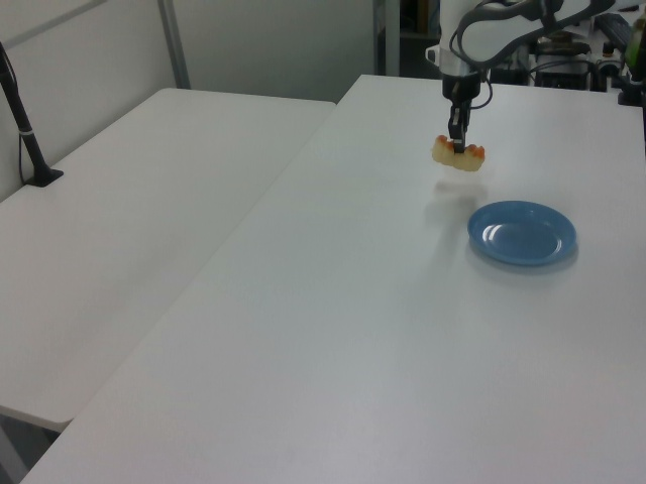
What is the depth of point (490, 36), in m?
1.010
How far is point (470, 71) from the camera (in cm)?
117.1
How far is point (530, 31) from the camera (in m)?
0.983
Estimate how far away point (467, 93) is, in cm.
120.4
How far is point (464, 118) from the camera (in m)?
1.252
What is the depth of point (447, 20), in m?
1.127
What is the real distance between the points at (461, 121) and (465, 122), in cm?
1.2
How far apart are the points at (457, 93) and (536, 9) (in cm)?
26.3
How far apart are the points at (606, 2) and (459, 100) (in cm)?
34.2
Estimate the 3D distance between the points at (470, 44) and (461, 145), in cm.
30.0
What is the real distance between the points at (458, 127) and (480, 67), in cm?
17.5
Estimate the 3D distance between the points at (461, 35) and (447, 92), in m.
0.184
